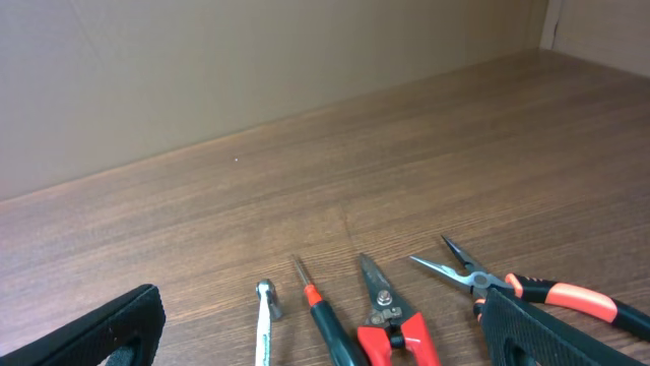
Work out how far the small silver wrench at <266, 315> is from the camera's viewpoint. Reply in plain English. Approximately 26.4 cm.
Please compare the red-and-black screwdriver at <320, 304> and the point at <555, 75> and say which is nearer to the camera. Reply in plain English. Going with the red-and-black screwdriver at <320, 304>.
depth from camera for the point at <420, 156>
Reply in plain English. I'd say 44.0 cm.
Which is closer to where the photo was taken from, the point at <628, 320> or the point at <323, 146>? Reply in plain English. The point at <628, 320>.
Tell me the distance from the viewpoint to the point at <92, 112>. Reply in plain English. Looks like 55.5 cm.
